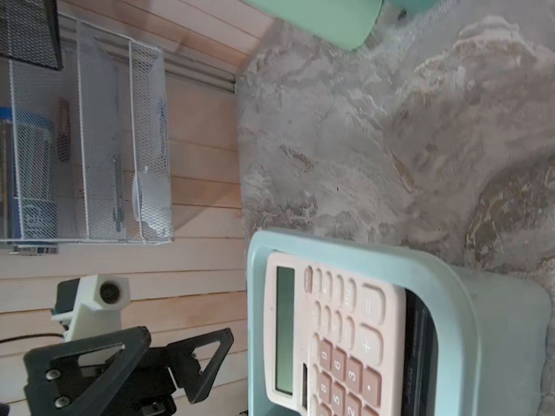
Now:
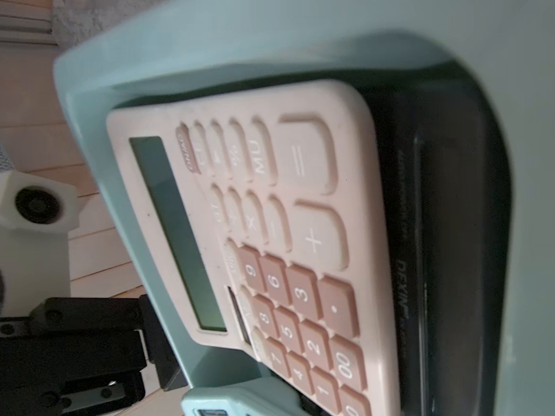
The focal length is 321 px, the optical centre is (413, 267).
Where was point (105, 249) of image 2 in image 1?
[201, 253]
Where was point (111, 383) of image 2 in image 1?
moved
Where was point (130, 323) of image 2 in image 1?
moved
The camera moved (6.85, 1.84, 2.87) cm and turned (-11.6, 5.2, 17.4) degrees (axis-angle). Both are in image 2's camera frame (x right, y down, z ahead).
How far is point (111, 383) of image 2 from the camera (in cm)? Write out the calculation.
Same point in image 1: it moved, so can't triangulate
Depth by eye ≈ 20.2 cm
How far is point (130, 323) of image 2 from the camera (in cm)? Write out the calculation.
Same point in image 1: it moved, so can't triangulate
Depth by eye ≈ 21.7 cm
